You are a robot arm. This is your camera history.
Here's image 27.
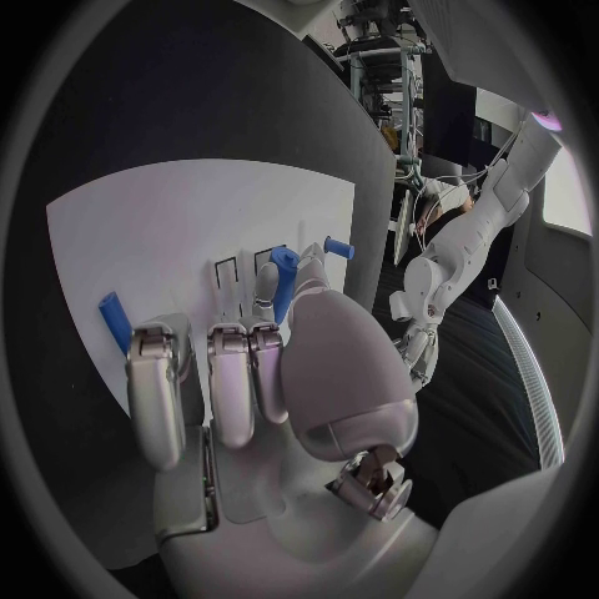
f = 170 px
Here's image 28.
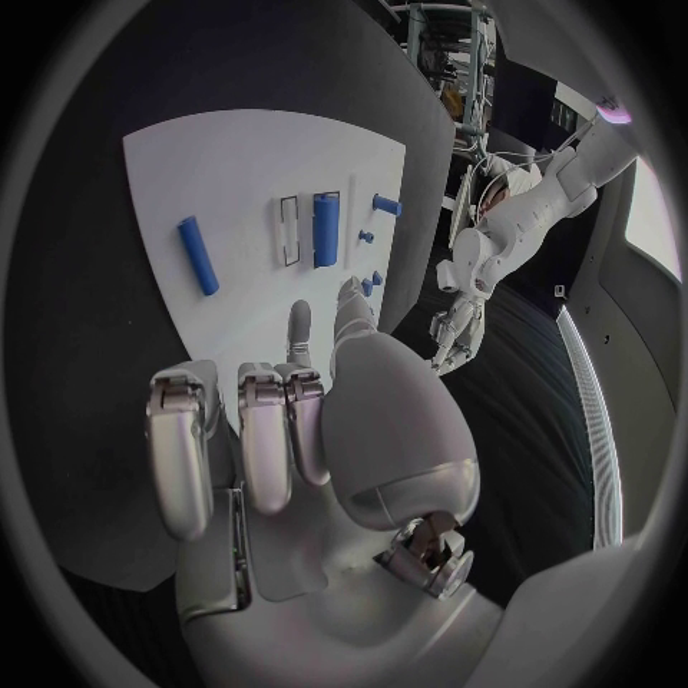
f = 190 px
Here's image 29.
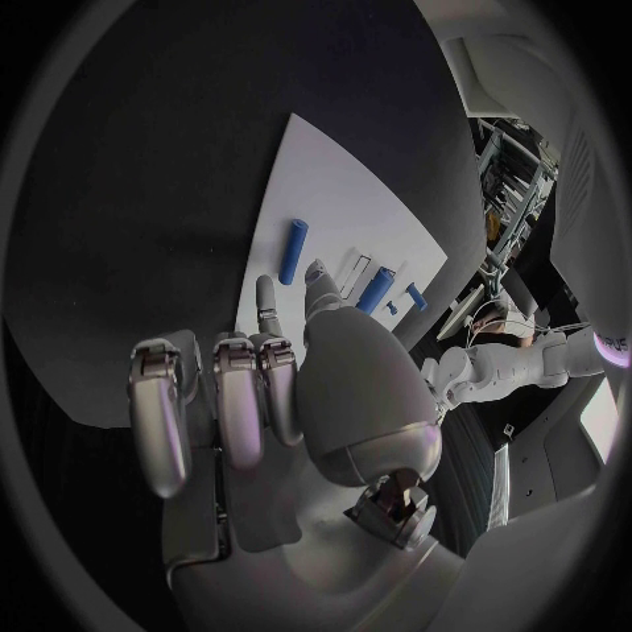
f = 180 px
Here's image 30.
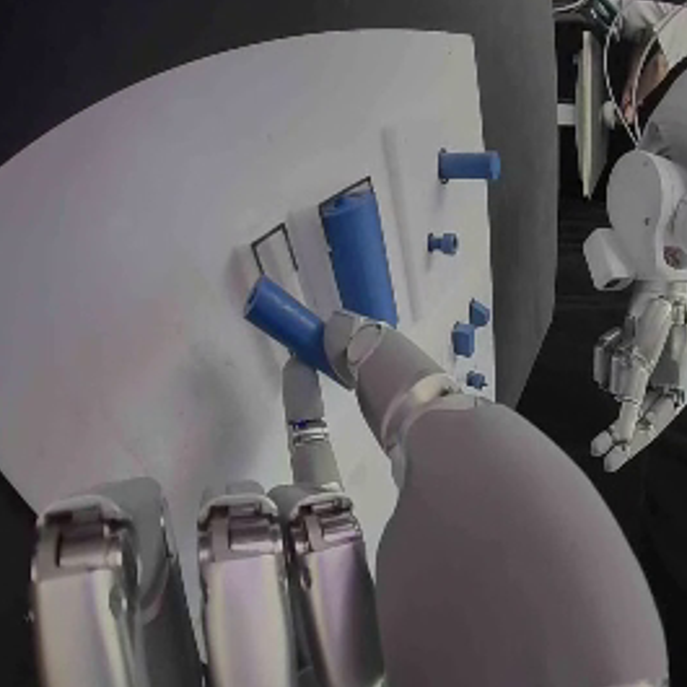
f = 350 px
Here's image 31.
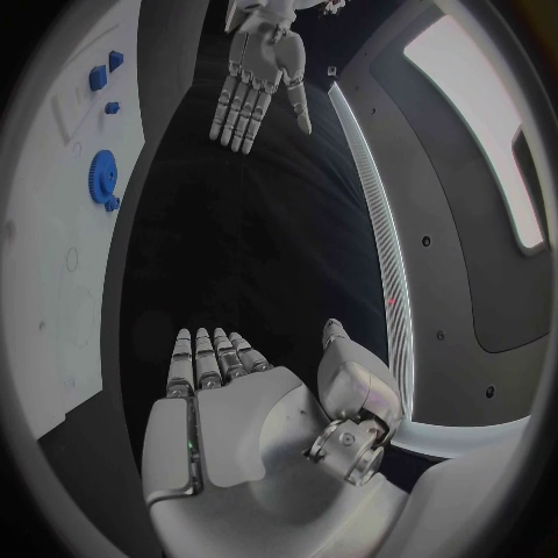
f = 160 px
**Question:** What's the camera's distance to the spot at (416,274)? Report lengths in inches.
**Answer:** 36.9

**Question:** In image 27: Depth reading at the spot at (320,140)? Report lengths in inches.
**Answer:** 7.7

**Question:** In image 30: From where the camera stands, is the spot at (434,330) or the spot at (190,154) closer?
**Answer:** spot at (190,154)

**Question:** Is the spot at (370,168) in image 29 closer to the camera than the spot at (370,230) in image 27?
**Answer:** Yes.

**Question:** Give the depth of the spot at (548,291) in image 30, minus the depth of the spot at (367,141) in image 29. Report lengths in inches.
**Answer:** 21.8

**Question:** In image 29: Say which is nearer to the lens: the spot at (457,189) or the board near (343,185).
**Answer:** board near (343,185)

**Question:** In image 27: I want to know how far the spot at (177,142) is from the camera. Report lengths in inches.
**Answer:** 3.3

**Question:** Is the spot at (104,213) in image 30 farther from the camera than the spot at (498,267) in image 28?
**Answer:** No.

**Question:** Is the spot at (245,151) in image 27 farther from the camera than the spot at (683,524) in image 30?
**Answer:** No.

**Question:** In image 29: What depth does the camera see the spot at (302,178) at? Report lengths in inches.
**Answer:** 5.0

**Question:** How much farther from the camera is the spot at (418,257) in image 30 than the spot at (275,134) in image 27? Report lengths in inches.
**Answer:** 4.6

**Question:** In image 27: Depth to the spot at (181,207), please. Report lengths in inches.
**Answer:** 4.0

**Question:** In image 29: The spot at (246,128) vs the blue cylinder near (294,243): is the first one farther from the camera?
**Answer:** No.

